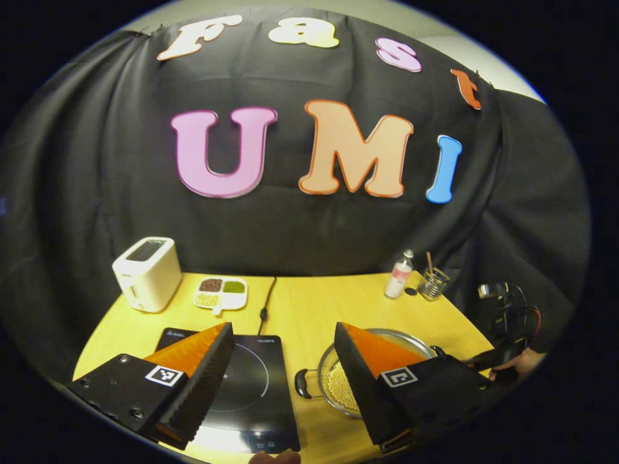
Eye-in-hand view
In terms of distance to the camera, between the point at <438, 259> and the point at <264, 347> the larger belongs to the point at <438, 259>.
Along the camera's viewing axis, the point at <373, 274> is 77 centimetres out.
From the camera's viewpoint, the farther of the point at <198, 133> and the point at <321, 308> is the point at <321, 308>.
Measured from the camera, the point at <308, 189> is 57 centimetres away.
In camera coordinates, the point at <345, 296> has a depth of 63 centimetres.
